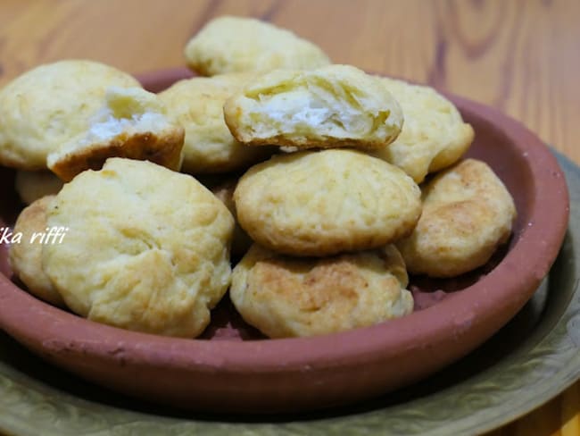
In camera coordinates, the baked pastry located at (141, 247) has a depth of 14.5in.
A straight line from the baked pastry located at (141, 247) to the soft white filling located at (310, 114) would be 3.0in long.
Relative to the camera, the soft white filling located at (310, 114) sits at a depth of 15.3in.
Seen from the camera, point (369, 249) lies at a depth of 15.0in.
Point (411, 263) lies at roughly 16.1in from the camera.
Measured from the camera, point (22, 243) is 15.7in away.
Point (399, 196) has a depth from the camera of 14.8in.
